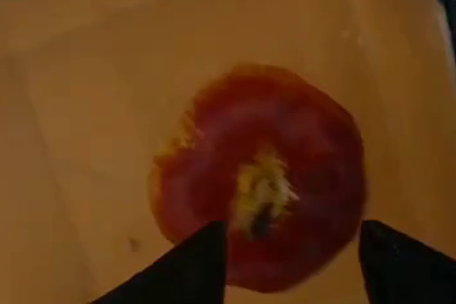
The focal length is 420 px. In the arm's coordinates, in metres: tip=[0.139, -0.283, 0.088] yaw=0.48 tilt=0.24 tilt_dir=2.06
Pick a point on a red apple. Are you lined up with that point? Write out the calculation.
Red apple: pixel (260, 177)
Going straight down, the gripper lands at: (293, 223)
Gap right in the image ≈ -0.010 m
Gap up in the image ≈ 0.014 m
Image right, in the arm's axes = (cos(yaw), sin(yaw)) = (cos(0.48), sin(0.48)) = (0.887, 0.462)
Image up, in the arm's axes = (-sin(yaw), cos(yaw)) = (-0.462, 0.887)
Move = gap right × image right + gap up × image up = -0.010 × (0.887, 0.462) + 0.014 × (-0.462, 0.887) = (-0.015, 0.008) m
Goal = tip + move = (0.139, -0.283) + (-0.015, 0.008) = (0.124, -0.275) m
Distance to move = √((-0.015)² + 0.008²) = 0.017 m
Lined up (within 0.02 m)? 0.017 < 0.02, so yes
